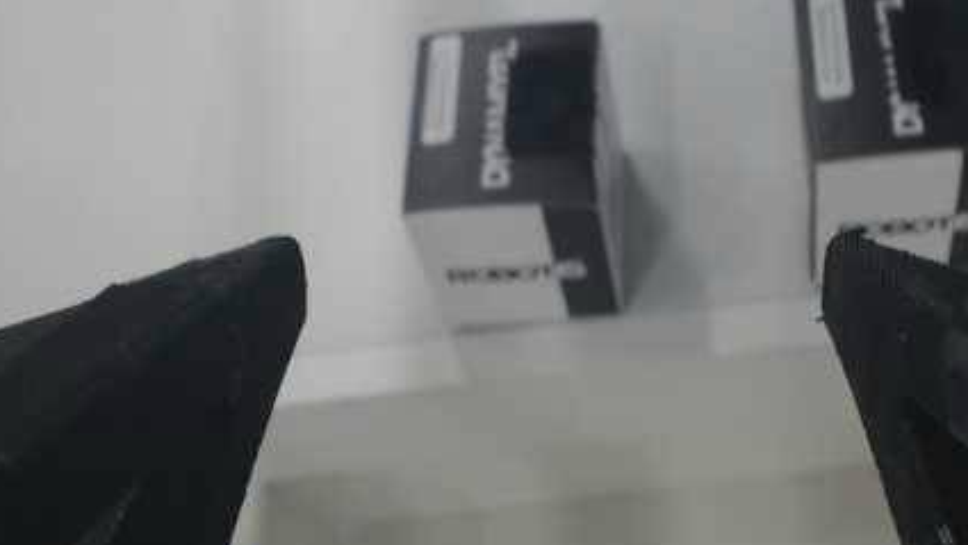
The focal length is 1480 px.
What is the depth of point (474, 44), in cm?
37.9
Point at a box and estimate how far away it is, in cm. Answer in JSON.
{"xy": [513, 174], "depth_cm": 35.3}
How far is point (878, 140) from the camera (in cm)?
34.4
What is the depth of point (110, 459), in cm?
10.2
